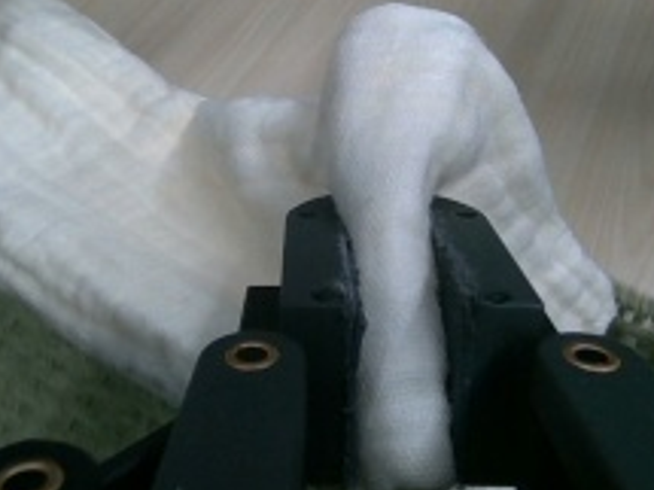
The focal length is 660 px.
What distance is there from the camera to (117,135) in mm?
169

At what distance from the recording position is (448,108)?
4.37 inches

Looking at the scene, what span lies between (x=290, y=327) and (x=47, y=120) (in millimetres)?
123

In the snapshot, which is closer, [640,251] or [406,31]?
[406,31]

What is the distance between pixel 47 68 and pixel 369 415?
140mm

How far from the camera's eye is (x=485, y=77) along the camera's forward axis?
0.388 feet

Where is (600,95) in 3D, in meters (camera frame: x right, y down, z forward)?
(0.153, -0.083, 0.365)

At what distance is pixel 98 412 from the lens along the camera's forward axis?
10.89 inches

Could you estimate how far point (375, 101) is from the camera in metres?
0.110

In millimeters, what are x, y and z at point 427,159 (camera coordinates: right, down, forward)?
(16, -14, 105)

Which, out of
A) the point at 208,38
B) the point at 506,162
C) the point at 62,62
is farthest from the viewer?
the point at 208,38

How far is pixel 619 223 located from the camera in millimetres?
327

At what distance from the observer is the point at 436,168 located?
0.107 metres

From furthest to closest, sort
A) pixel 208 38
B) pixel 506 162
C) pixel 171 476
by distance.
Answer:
pixel 208 38
pixel 506 162
pixel 171 476

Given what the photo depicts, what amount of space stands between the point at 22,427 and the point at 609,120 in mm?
325

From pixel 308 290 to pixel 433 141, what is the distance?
38 millimetres

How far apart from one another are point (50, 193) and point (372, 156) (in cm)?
9.4

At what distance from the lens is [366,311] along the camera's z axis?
0.305ft

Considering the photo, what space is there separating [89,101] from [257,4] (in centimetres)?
24.5

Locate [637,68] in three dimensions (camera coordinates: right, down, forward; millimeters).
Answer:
(179, -102, 375)

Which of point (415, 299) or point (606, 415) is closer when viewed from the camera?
point (606, 415)

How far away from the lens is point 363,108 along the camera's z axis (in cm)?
10.9

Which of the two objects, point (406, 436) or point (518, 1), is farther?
point (518, 1)
